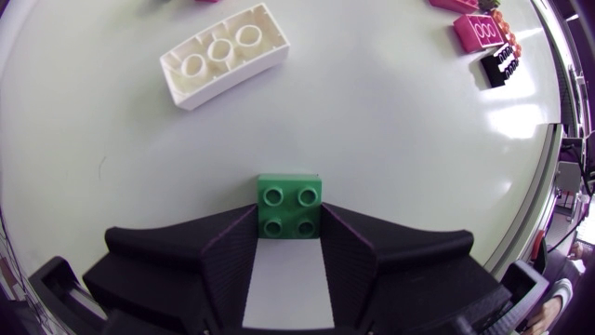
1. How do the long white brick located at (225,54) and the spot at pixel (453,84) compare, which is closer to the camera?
long white brick located at (225,54)
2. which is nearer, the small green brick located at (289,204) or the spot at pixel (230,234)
spot at pixel (230,234)
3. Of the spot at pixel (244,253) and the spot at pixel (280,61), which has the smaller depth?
spot at pixel (244,253)
